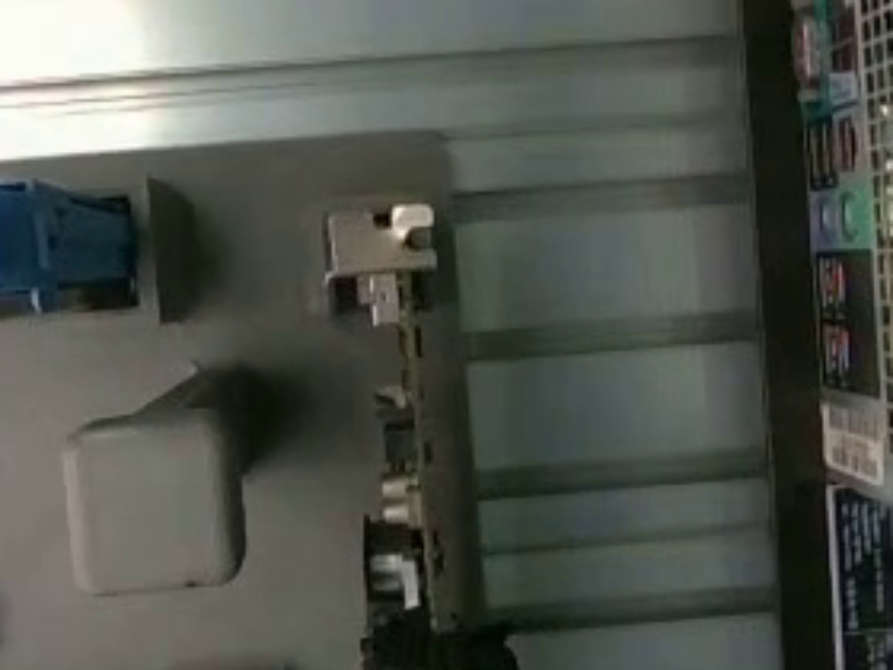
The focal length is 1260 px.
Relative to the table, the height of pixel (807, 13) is 0.9 in.
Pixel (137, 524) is 5.7 in above the table.
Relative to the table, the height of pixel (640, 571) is 0.0 in.
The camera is 14.0 in above the table.
